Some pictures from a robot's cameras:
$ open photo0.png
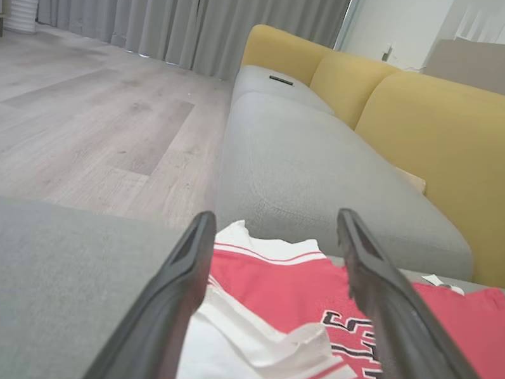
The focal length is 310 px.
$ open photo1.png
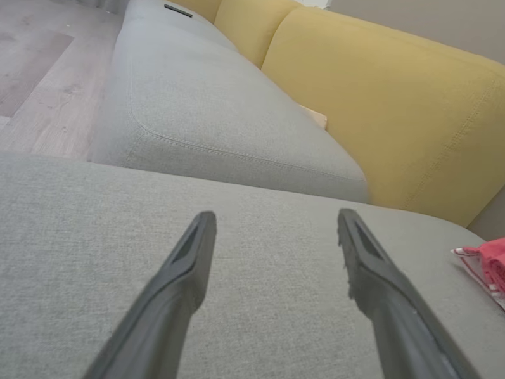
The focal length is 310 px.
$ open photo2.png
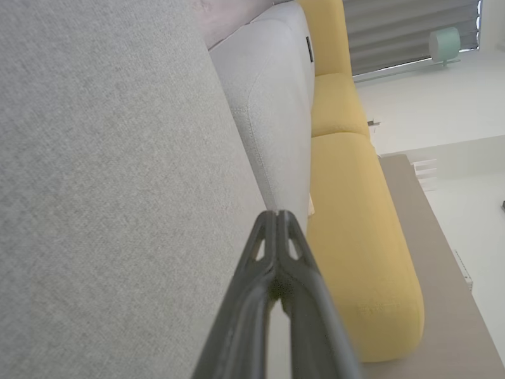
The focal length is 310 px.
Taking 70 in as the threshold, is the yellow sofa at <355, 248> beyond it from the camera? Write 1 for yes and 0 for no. 0
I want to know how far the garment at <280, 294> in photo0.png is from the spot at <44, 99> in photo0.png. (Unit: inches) 66.7 in.
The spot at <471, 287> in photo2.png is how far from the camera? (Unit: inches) 51.6 in.
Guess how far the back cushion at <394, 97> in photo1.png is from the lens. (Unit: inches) 29.5 in.
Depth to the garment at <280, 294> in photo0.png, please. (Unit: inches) 11.8 in.
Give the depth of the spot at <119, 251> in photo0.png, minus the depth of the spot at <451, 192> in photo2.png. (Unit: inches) -62.1 in.
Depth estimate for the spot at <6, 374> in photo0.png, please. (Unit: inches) 7.3 in.
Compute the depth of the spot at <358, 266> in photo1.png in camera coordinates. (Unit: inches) 3.1 in.
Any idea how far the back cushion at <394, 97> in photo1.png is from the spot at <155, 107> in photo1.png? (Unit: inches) 22.3 in.
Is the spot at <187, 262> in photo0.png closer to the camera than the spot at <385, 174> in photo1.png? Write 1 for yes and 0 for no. 1
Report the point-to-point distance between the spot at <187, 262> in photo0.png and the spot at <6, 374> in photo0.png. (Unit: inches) 7.4 in.
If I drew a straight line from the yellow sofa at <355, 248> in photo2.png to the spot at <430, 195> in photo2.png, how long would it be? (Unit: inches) 50.1 in.
